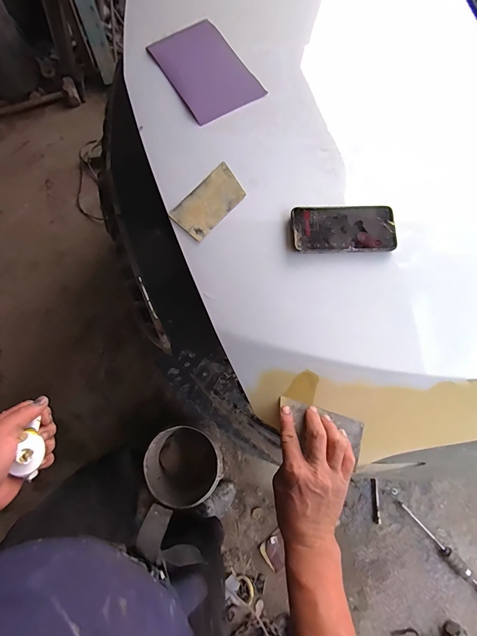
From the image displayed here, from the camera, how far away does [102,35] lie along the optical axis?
1.817 m

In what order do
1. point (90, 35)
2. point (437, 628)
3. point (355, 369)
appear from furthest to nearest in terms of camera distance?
1. point (90, 35)
2. point (437, 628)
3. point (355, 369)

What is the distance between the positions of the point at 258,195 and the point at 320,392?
331mm

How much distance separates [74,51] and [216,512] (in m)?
2.749

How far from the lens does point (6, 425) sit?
390 millimetres

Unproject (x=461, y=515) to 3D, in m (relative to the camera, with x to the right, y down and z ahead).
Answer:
(0.891, 0.790, 1.292)

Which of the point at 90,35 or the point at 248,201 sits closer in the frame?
the point at 248,201

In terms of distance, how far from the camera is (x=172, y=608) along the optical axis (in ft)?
1.148

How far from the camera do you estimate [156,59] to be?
611 millimetres

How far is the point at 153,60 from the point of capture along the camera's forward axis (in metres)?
0.612

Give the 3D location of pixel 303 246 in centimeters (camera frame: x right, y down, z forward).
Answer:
(10.0, -11.2, 50.1)

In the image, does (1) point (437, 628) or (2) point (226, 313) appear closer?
(2) point (226, 313)

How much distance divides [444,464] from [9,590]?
732mm

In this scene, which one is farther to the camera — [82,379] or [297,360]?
[82,379]

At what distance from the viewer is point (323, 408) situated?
0.497 meters

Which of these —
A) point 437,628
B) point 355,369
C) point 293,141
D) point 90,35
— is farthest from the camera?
point 90,35

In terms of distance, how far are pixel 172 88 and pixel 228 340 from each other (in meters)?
0.468

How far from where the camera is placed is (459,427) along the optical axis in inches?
19.72

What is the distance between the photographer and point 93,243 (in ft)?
5.524

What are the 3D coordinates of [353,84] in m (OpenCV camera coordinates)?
(0.238, -0.483, 0.667)

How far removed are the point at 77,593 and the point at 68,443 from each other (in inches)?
51.94

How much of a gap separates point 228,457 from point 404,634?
2.880 ft

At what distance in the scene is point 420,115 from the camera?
714 millimetres
